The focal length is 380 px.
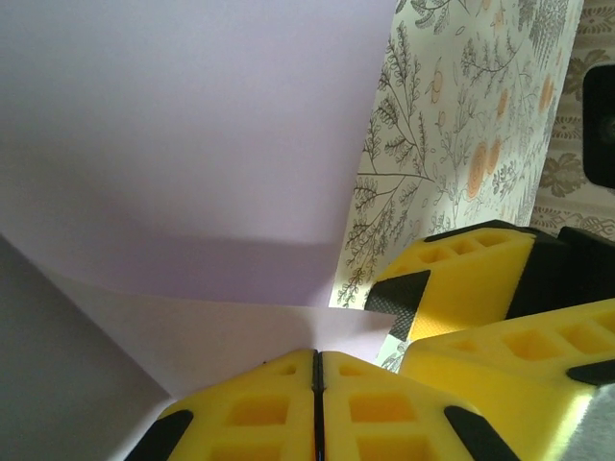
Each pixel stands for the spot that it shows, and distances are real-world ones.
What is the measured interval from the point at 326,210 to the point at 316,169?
0.60 inches

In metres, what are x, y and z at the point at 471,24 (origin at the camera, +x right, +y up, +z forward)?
(0.079, 0.102, 0.182)

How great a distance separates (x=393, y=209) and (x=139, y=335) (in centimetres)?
11.6

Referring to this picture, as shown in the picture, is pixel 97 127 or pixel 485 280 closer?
pixel 97 127

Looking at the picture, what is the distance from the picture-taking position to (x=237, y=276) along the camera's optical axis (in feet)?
0.319

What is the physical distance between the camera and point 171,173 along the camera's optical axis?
2.95 inches

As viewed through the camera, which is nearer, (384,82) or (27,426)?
(27,426)

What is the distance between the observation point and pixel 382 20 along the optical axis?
121 millimetres

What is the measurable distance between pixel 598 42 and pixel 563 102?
7.9 centimetres

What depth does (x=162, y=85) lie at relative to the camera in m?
0.069

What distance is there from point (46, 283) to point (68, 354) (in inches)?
0.58

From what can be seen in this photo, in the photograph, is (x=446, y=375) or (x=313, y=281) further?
(x=313, y=281)

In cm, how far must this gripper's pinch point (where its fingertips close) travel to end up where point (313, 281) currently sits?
3.7

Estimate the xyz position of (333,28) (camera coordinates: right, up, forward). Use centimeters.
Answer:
(0.6, 5.6, 10.3)

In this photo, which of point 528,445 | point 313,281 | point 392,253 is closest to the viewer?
point 528,445

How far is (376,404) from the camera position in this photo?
72 millimetres

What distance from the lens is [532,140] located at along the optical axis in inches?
15.84

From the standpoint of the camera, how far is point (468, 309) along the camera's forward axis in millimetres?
137

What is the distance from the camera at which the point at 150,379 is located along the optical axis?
82mm

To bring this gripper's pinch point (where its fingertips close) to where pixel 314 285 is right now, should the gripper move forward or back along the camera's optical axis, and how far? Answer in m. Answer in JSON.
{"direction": "forward", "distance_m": 0.034}

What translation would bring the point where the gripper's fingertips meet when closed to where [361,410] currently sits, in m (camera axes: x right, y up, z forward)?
(0.008, 0.000, -0.022)

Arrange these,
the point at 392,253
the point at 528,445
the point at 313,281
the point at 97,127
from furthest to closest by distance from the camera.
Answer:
1. the point at 392,253
2. the point at 313,281
3. the point at 528,445
4. the point at 97,127

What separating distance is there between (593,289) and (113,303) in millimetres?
149

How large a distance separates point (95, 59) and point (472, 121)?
21.0cm

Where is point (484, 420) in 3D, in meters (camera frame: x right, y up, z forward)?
(0.028, -0.031, 0.060)

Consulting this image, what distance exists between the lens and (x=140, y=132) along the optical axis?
0.068 meters

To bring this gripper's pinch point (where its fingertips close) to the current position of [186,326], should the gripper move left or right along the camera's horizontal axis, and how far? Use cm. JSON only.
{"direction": "left", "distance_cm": 2.9}
